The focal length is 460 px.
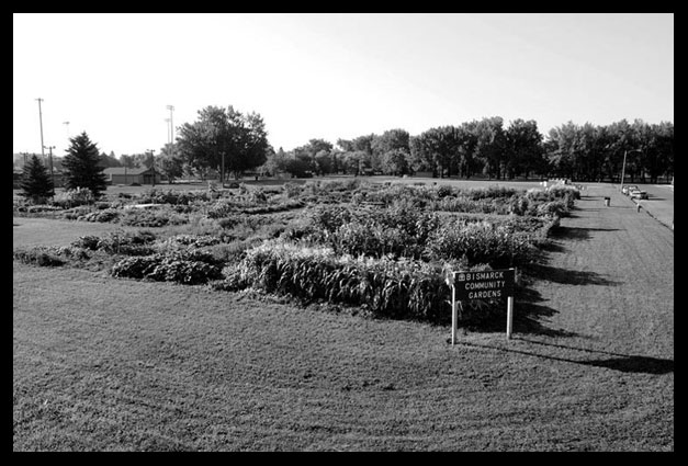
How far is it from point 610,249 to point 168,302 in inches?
560

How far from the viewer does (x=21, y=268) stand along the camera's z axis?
492 inches

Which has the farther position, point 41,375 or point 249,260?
point 249,260

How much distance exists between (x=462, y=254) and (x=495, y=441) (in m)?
7.34

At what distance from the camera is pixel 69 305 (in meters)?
9.21

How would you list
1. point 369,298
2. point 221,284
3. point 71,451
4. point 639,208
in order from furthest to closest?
point 639,208
point 221,284
point 369,298
point 71,451

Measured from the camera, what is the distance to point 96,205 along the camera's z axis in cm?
2978

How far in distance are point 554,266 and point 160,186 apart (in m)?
62.1

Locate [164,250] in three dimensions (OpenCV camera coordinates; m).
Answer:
(-5.57, 0.54, 14.22)

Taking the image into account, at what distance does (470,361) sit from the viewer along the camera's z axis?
6664 millimetres

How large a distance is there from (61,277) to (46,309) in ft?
9.14

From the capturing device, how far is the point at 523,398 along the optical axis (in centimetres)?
559

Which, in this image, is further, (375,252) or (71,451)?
(375,252)

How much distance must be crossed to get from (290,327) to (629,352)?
17.7ft

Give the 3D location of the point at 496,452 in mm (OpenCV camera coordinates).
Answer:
(1518, 2185, 4570)

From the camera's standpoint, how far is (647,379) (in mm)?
6125

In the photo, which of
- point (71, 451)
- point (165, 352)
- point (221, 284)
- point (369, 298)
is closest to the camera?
point (71, 451)

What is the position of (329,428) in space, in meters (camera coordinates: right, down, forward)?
(-0.15, 2.12, 4.97)

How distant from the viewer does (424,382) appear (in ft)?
19.9

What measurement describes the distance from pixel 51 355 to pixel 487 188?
37788 mm

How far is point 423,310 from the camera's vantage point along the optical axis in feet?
27.7

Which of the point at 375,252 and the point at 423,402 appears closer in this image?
the point at 423,402

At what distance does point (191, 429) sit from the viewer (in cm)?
495
